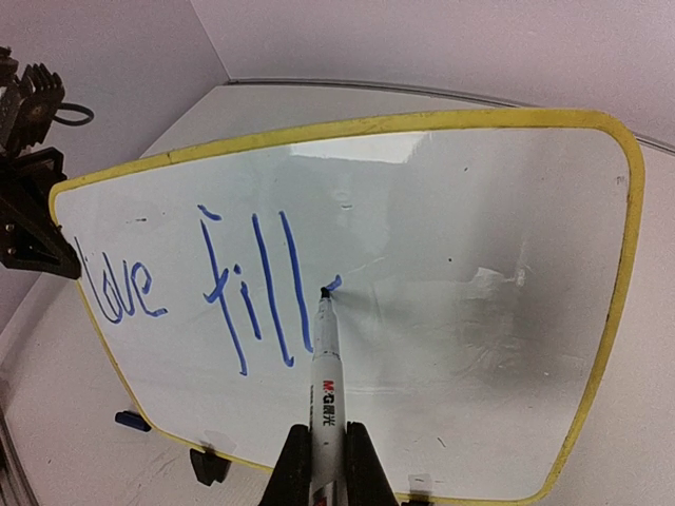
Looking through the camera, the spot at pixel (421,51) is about 45.9 cm away.
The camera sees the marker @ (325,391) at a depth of 10.0 cm.
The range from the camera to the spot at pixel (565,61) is 34.2 cm.
